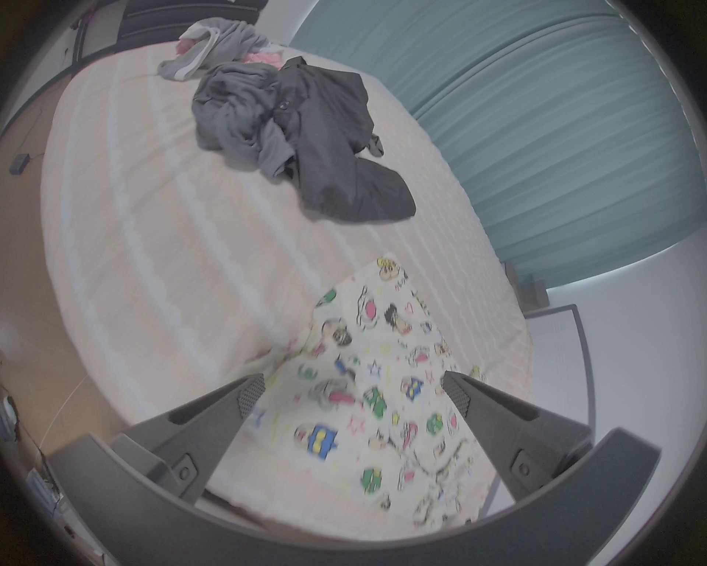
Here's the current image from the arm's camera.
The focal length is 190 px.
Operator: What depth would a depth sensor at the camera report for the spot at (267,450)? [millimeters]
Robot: approx. 147 mm
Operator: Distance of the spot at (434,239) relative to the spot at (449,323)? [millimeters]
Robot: approx. 225 mm
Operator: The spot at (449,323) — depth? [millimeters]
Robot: approx. 419 mm
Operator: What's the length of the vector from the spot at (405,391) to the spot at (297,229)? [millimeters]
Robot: approx. 298 mm
